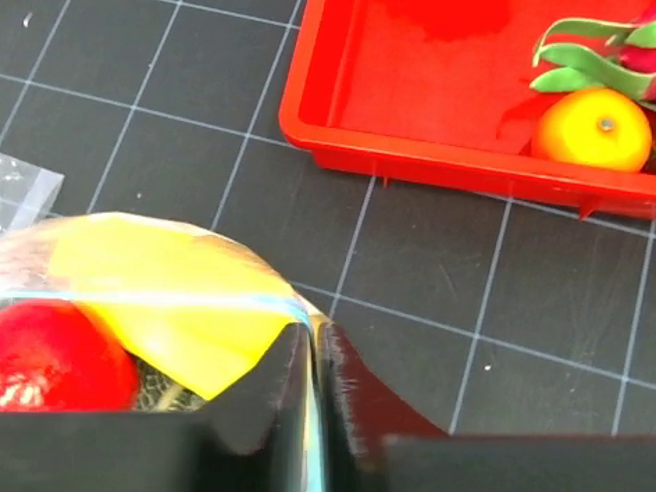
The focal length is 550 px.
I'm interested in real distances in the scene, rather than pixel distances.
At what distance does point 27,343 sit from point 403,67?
35.5cm

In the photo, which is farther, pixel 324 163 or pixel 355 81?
pixel 355 81

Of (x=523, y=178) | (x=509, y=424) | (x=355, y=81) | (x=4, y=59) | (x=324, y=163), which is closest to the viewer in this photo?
(x=523, y=178)

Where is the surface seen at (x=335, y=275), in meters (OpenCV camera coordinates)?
(0.006, 0.023, 0.409)

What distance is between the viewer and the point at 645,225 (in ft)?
1.322

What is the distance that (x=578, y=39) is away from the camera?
1.423 feet

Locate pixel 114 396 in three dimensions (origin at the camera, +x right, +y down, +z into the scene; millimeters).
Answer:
(-87, 61, 216)

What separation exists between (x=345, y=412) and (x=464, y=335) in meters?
0.323

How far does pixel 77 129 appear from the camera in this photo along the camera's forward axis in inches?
18.19

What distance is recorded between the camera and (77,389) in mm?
206

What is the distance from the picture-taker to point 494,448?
0.033 metres

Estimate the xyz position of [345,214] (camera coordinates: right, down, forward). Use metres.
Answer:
(0.013, -0.024, 0.423)

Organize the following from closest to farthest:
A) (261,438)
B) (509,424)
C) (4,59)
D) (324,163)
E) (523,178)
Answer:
(261,438) < (523,178) < (509,424) < (324,163) < (4,59)

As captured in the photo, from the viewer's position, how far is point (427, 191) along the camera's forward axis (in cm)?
42.3

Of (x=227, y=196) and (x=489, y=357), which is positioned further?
(x=227, y=196)

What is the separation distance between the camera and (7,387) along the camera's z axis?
198 millimetres

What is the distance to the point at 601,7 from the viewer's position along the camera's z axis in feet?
1.488

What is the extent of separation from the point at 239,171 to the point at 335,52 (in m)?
0.121

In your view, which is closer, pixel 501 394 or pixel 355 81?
pixel 501 394

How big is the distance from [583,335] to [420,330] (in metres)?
0.114

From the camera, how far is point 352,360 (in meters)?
0.109

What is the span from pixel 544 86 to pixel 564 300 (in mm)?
164

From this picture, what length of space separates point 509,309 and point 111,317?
0.278 meters
